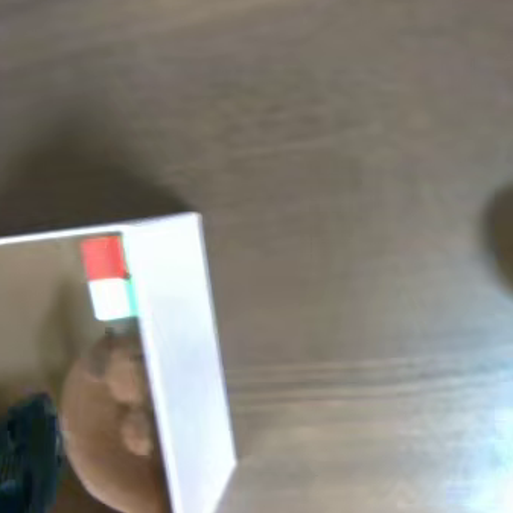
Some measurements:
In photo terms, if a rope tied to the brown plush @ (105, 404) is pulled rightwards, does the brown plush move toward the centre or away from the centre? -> Toward the centre
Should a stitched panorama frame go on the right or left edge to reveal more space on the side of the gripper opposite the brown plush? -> Right
